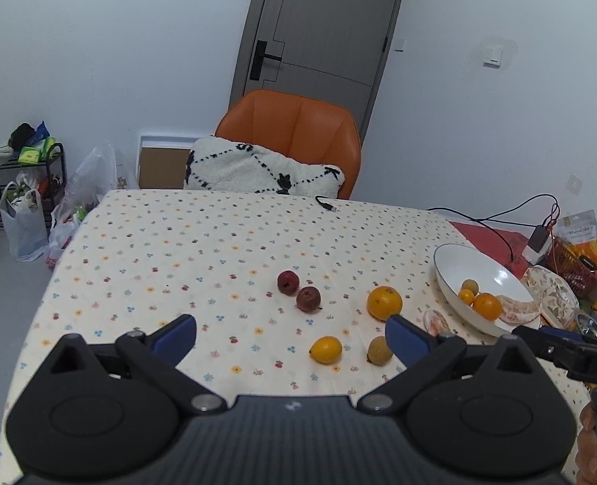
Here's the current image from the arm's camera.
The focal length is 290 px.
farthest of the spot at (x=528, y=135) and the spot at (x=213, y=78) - the spot at (x=213, y=78)
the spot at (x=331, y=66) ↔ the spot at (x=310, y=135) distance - 92.4 centimetres
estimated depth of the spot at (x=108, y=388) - 5.4 centimetres
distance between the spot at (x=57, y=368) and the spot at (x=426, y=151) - 154.3 centimetres
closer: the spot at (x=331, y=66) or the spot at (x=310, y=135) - the spot at (x=310, y=135)
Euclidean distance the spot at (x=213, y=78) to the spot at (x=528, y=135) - 155.1 centimetres
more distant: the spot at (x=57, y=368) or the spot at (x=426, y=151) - the spot at (x=426, y=151)
